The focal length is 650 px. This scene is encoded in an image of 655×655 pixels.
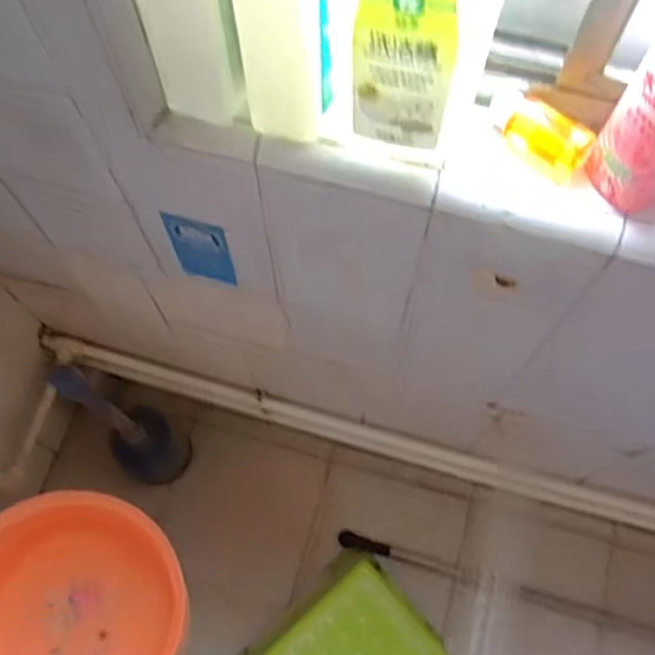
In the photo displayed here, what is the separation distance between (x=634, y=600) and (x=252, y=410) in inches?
33.19

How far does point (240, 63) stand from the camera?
49.3 centimetres

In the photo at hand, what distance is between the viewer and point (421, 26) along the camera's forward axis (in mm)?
388

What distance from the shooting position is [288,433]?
132.9cm

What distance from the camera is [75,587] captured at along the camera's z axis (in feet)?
3.27

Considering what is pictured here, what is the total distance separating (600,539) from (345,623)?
596 mm

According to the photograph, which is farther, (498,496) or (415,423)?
(498,496)

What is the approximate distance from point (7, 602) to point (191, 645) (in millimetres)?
356

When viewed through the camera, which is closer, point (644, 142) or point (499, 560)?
point (644, 142)

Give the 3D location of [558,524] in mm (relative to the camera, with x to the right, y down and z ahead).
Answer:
(466, 399, 1268)

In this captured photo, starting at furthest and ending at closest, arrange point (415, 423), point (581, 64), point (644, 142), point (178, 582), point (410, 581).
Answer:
1. point (410, 581)
2. point (415, 423)
3. point (178, 582)
4. point (581, 64)
5. point (644, 142)

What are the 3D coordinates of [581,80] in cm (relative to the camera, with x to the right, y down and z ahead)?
(20.3, -19.6, 51.4)

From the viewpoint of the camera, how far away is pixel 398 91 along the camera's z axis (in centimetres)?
45.3

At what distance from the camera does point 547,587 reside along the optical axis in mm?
1267

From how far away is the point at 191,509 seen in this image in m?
1.26

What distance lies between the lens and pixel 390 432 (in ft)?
3.83

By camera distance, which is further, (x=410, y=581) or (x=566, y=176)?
(x=410, y=581)

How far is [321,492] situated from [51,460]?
54.8cm

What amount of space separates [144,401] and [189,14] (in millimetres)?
930

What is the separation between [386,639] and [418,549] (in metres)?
0.34

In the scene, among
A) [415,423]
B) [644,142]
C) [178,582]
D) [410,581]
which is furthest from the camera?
[410,581]

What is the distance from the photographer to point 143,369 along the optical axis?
1238 mm

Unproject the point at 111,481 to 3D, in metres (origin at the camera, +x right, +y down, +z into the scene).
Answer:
(-0.411, 0.295, 1.240)
